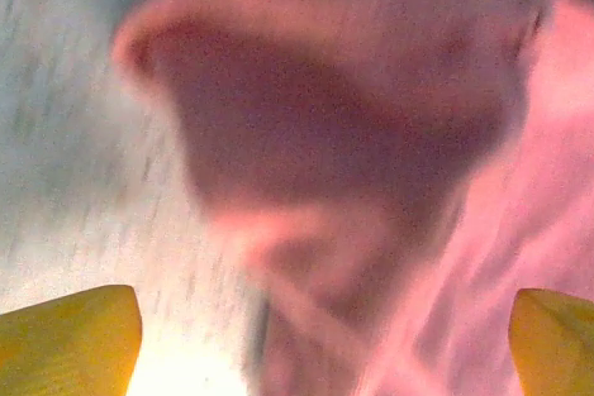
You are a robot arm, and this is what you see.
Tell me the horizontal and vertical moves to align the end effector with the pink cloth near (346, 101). 5 millimetres right and 28 millimetres up.
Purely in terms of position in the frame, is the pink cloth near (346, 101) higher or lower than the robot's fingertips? Higher.
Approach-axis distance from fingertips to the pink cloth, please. About 36 millimetres.
